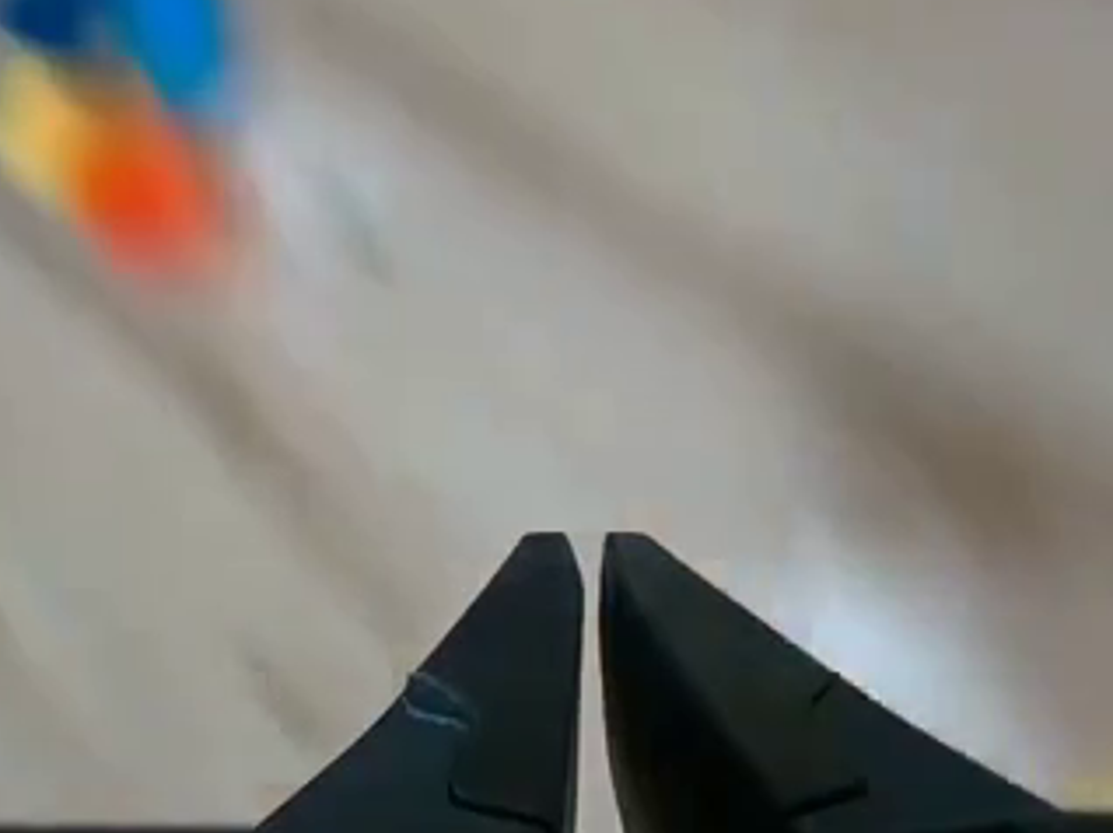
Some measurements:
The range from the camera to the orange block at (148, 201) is 0.32 metres.
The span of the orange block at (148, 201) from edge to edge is 0.04 metres.
